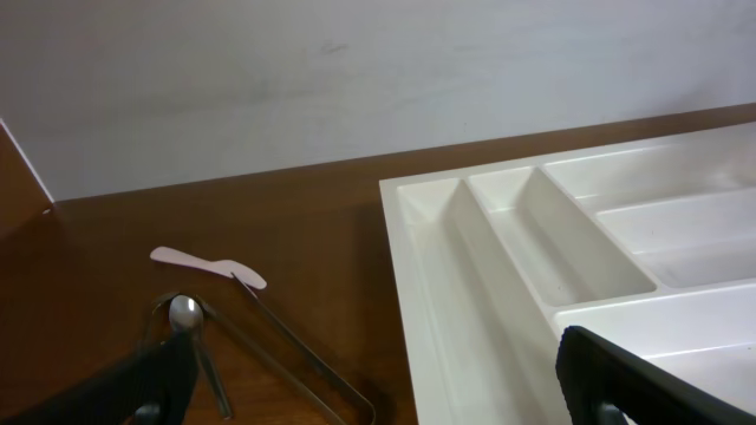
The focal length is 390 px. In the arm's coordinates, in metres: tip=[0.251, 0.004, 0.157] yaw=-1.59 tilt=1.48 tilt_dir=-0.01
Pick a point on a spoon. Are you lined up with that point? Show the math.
Spoon: pixel (184, 311)
Where the gripper would land if lowered vertically: below the picture
Gap right in the picture ≈ -0.196 m
Gap up in the picture ≈ 0.184 m
Picture right, in the arm's axes = (cos(yaw), sin(yaw)) = (cos(-1.59), sin(-1.59)) = (-0.019, -1.000)
Picture up, in the arm's axes = (-sin(yaw), cos(yaw)) = (1.000, -0.019)
Move = gap right × picture right + gap up × picture up = -0.196 × (-0.019, -1.000) + 0.184 × (1.000, -0.019) = (0.188, 0.193) m
New position = tip + move = (0.251, 0.004) + (0.188, 0.193) = (0.439, 0.197) m
Length of the move = √(0.188² + 0.193²) = 0.269 m
Lined up (within 0.02 m)? 0.269 ≥ 0.02, so no
